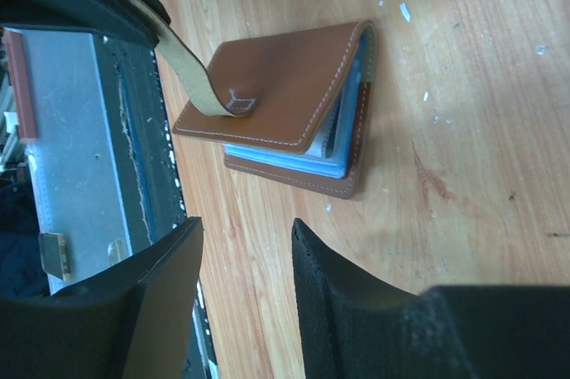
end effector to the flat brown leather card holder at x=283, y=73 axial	6.9 cm.
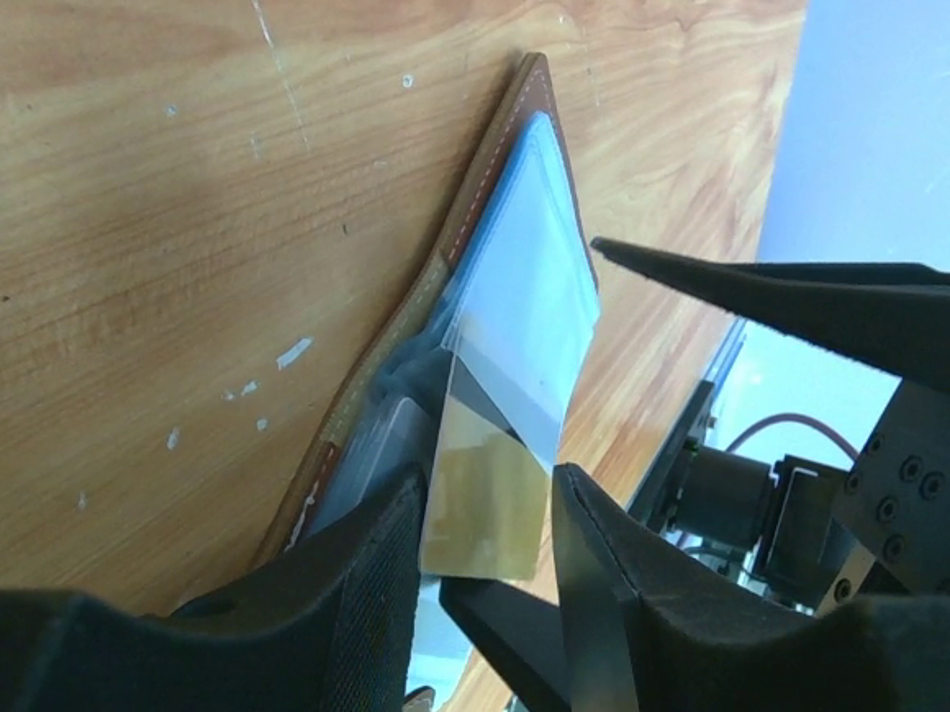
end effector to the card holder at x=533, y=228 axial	5.7 cm.
